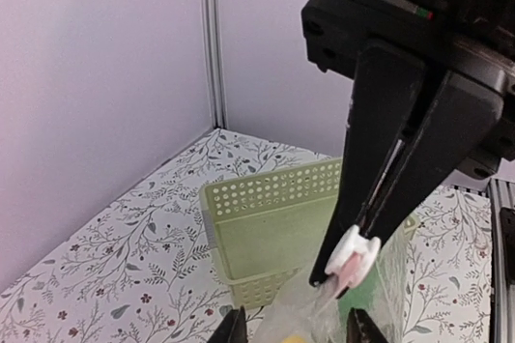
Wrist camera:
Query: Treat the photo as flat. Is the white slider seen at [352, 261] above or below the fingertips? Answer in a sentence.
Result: The white slider seen at [352, 261] appears above the fingertips in the photo.
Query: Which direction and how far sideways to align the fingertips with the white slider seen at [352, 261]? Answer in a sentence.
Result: The left/right displacement of the white slider seen at [352, 261] relative to the tool tip is 1.6 cm to the right.
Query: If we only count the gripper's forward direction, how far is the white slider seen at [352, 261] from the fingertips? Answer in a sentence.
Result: Along the gripper's pointing direction, the white slider seen at [352, 261] lies ahead of the fingertips by 0.6 cm.
